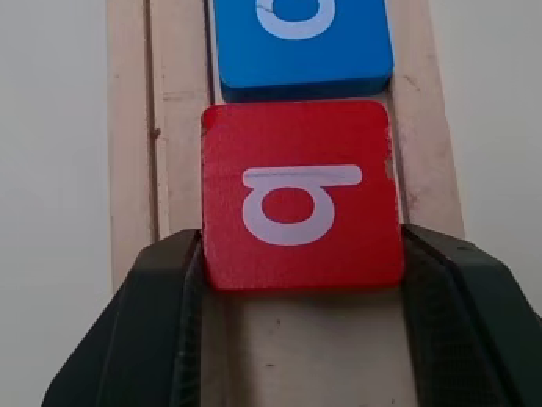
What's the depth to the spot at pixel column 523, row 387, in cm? 6.4
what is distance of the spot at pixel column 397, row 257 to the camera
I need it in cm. 9.1
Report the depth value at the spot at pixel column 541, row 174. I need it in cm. 12.4
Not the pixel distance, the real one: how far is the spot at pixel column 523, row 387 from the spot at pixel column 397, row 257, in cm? 3.0
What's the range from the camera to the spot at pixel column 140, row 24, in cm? 11.0
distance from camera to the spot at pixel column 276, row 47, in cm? 10.5
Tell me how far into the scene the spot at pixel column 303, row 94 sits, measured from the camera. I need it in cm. 10.7
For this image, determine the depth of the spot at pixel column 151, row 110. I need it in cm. 10.8
